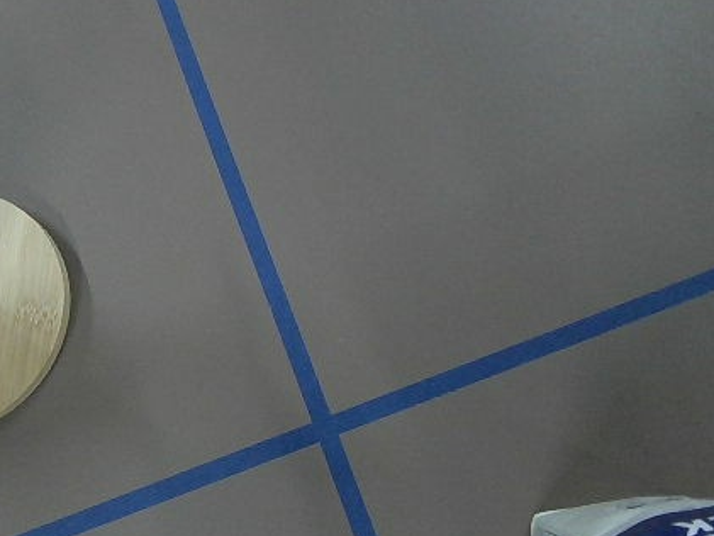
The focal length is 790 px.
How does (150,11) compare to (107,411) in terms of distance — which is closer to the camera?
(107,411)

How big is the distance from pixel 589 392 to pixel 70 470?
257 mm

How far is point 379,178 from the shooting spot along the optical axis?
418 millimetres

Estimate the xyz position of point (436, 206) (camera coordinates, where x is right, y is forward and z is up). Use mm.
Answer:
(41, 413, 32)

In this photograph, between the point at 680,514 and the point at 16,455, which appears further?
the point at 16,455

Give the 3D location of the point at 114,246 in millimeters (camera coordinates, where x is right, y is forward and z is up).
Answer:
(-129, 411, 11)

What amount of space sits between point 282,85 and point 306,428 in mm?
185

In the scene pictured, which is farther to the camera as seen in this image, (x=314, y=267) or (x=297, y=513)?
(x=314, y=267)

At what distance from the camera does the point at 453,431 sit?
0.386m

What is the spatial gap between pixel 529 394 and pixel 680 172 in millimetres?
138

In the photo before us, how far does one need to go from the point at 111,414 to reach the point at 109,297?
0.061 meters

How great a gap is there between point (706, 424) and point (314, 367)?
18.6 cm

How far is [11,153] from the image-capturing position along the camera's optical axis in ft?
1.394

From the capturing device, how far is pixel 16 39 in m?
0.442

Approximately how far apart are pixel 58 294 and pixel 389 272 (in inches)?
6.70

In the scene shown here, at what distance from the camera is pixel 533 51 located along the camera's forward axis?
43.4 centimetres

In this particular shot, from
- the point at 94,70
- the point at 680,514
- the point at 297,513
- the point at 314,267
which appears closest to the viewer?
the point at 680,514

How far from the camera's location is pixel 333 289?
0.404m

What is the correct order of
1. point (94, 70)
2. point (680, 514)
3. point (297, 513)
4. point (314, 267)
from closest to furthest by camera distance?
point (680, 514) → point (297, 513) → point (314, 267) → point (94, 70)

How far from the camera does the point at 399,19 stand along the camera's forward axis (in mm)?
440

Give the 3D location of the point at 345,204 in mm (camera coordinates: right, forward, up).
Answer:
(-6, 415, 33)

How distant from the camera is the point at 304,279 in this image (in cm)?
40.5

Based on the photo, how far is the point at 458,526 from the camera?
37.5 centimetres
